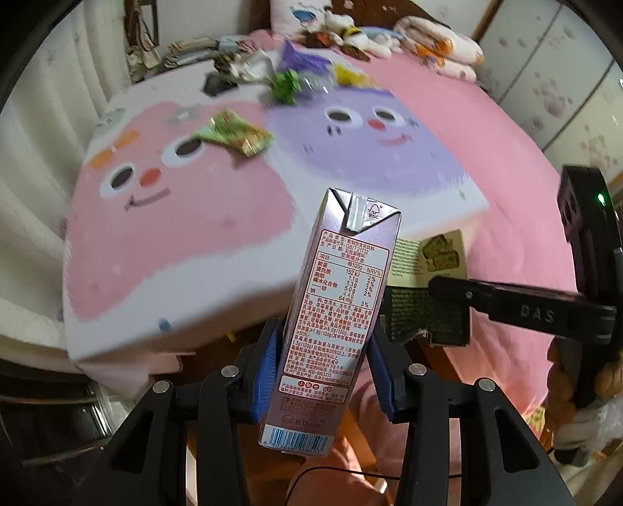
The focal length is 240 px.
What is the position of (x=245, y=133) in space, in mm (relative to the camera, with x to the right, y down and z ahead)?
(-103, -191, 297)

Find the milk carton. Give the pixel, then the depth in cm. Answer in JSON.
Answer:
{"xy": [331, 319], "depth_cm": 10.2}

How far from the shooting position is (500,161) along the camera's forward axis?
2.391ft

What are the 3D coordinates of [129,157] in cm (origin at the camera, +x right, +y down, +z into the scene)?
(-30.6, -17.8, 27.5)

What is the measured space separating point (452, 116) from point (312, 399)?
1.204 metres

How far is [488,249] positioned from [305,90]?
1.826 feet

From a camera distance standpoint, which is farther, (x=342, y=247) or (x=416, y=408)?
(x=342, y=247)

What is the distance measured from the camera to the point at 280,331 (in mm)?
110

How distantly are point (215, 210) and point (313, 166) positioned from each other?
134mm

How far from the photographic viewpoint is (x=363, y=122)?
356 millimetres

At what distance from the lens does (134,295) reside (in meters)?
0.209

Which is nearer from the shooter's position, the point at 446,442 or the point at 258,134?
the point at 446,442

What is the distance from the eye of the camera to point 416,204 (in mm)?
294

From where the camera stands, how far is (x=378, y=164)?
31.1cm

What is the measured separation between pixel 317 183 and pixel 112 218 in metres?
0.280

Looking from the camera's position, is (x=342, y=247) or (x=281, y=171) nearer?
(x=342, y=247)

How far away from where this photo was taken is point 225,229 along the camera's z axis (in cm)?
24.4

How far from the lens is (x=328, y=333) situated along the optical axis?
0.102 metres
